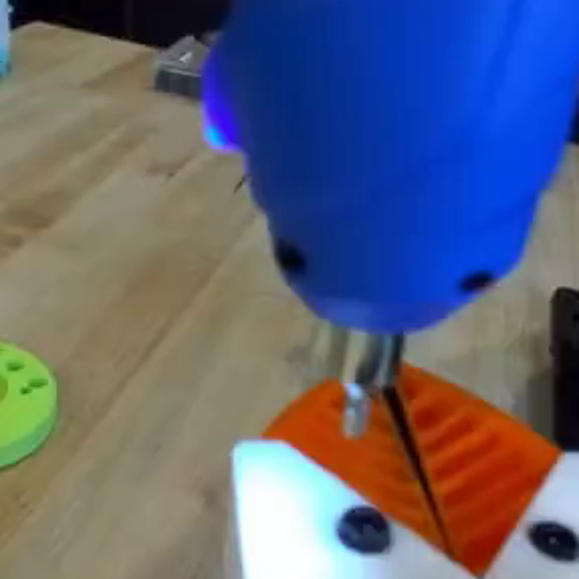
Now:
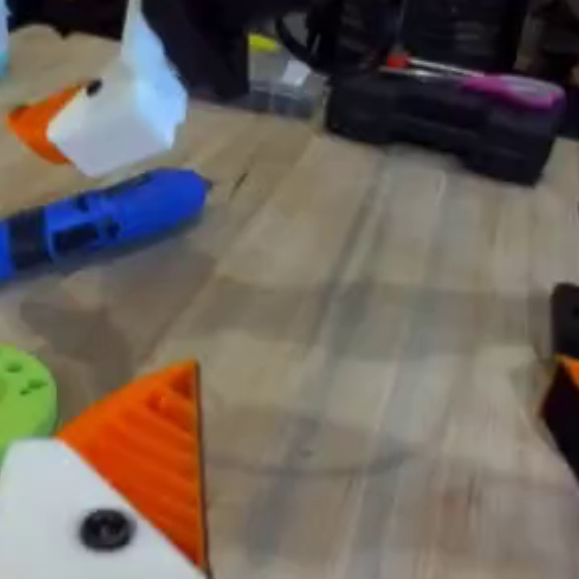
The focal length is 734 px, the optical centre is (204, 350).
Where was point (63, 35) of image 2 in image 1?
[65, 33]
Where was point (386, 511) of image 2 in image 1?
hidden
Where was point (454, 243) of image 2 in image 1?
hidden
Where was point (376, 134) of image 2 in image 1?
hidden
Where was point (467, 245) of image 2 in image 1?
hidden
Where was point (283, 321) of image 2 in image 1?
[283, 323]
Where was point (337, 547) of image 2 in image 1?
hidden
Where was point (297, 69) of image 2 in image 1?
hidden
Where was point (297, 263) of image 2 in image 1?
hidden
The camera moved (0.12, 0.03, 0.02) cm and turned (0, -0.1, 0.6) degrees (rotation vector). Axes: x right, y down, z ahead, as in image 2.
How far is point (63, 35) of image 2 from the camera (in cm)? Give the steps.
Match in image 1: (65, 33)
Lens distortion: small
With the camera's turn undone = (65, 33) rotated by (0, 0.1, -0.6) degrees = (63, 35)
Parallax in x = 63 − 63 = 0 px, too small to triangulate
Depth ≈ 100.1 cm
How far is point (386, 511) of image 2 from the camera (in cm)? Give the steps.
Match in image 1: hidden, so can't triangulate
Depth ≈ 37.6 cm
